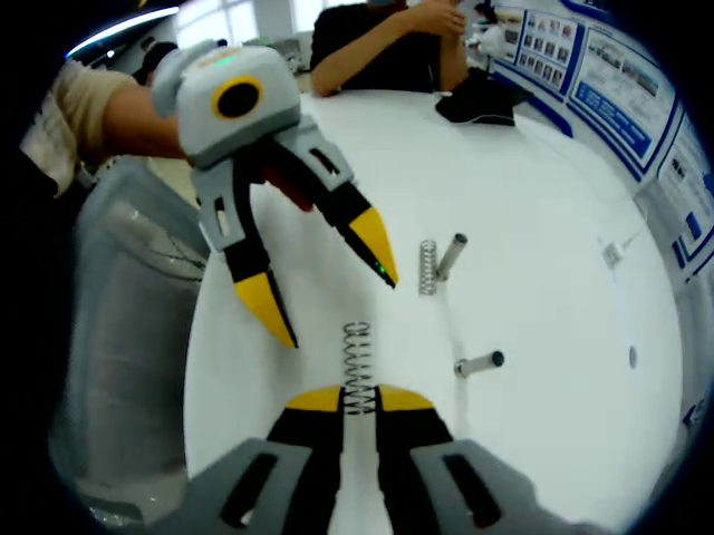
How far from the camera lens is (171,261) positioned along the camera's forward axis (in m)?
0.241

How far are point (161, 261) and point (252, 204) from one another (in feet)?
0.482

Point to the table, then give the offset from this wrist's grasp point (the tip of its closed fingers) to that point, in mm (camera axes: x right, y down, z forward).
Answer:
(391, 145), offset (42, -262, 195)

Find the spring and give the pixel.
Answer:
(357, 369)

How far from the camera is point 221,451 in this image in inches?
5.31

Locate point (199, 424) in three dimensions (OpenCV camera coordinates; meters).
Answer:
(-0.149, 0.137, 0.145)

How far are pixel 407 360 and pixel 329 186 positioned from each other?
14.2 centimetres

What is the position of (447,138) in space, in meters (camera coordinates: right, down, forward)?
(0.152, -0.239, 0.340)

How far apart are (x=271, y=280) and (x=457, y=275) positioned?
169 mm

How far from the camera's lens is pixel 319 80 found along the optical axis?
0.390m

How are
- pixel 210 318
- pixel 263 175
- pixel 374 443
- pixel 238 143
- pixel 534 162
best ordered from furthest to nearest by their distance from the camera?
pixel 534 162 → pixel 210 318 → pixel 263 175 → pixel 374 443 → pixel 238 143

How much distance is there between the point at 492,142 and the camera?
35.0cm

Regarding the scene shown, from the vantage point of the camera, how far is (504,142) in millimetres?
358

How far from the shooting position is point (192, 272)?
0.901 feet

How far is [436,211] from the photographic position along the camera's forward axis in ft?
0.832

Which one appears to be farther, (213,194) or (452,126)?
(452,126)

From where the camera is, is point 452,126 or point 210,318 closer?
point 210,318

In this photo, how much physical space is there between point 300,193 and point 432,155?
24.2 centimetres

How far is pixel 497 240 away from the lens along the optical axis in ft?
0.774
